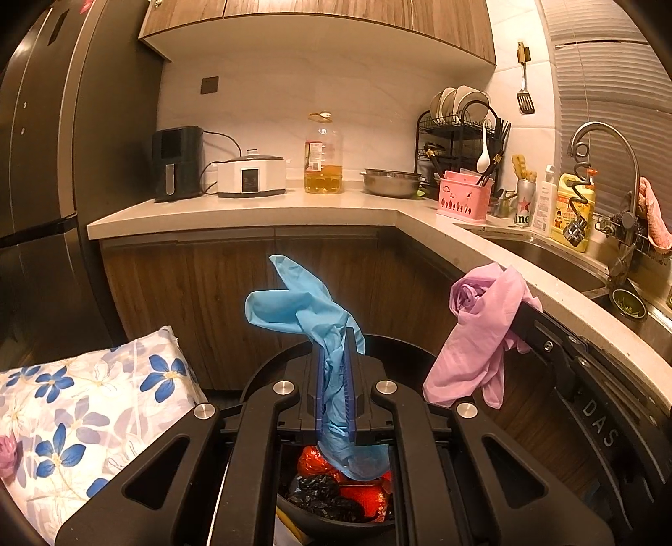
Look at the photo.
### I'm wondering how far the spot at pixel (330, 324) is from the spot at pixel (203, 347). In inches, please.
33.1

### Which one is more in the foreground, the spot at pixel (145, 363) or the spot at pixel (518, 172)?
spot at pixel (145, 363)

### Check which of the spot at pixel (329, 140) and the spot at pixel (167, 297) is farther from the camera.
spot at pixel (329, 140)

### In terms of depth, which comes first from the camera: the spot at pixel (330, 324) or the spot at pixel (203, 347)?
spot at pixel (330, 324)

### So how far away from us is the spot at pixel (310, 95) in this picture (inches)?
39.6

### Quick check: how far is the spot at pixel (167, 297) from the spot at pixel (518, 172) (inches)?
50.2

